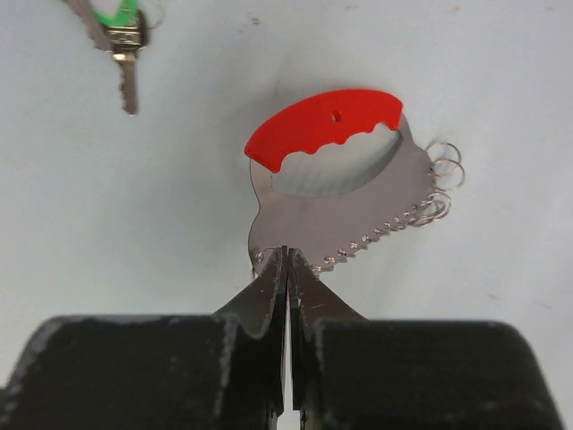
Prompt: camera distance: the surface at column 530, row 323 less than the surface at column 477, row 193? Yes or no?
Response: No

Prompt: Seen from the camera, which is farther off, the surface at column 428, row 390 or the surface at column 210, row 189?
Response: The surface at column 210, row 189

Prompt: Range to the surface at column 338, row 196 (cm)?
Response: 21.4 centimeters

